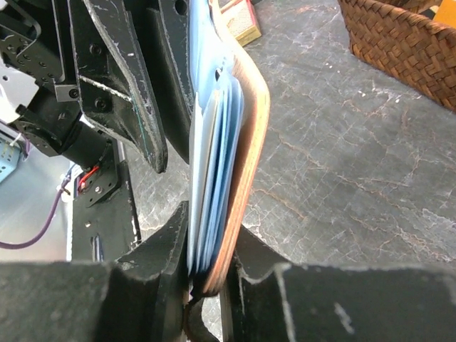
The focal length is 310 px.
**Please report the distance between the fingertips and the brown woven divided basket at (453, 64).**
The gap between the jaw tips and the brown woven divided basket at (453, 64) is about 19.4 cm.

